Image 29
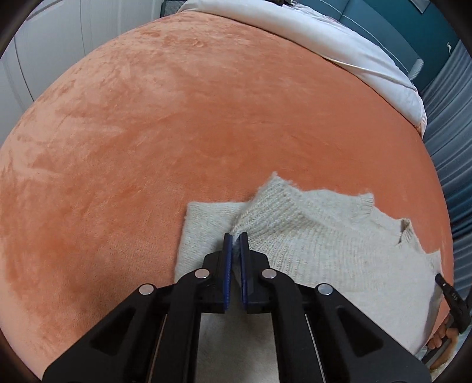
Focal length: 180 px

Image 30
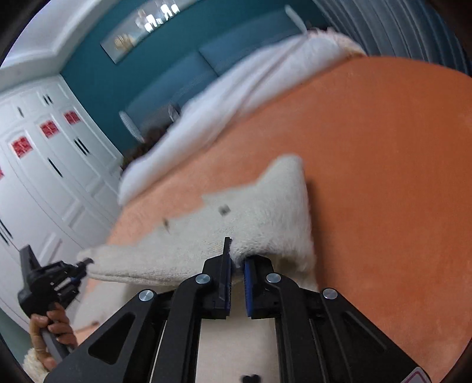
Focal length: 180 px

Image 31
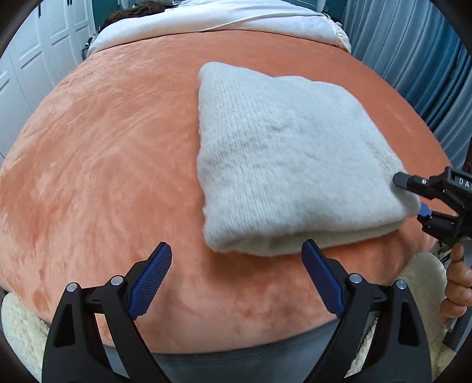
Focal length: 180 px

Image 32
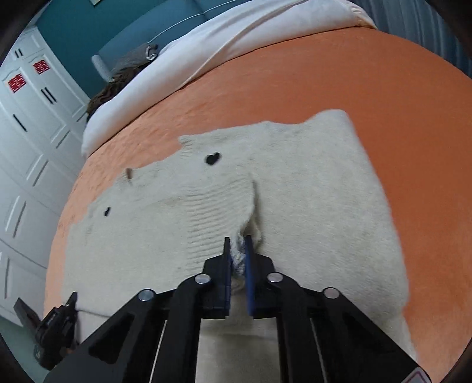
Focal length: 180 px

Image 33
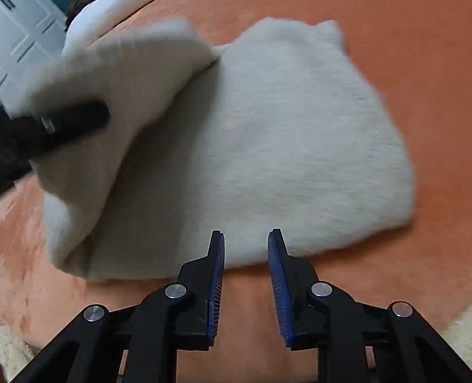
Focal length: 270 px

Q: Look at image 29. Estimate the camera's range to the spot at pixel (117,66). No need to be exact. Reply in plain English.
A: Its depth is about 8in.
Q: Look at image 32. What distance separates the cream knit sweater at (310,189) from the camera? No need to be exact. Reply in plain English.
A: About 6in from the camera.
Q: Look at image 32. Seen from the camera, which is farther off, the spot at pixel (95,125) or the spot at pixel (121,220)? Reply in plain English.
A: That's the spot at pixel (95,125).
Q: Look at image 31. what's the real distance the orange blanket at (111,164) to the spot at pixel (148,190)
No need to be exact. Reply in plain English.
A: approx 3in
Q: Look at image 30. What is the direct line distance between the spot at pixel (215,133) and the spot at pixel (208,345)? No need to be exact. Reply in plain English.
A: My estimate is 29in.
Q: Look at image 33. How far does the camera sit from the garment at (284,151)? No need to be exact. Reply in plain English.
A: Estimated at 7in.
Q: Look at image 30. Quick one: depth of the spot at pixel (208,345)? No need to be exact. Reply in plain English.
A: That's 6in.
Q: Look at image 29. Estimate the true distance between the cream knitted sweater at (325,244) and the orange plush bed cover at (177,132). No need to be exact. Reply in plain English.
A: About 7in.
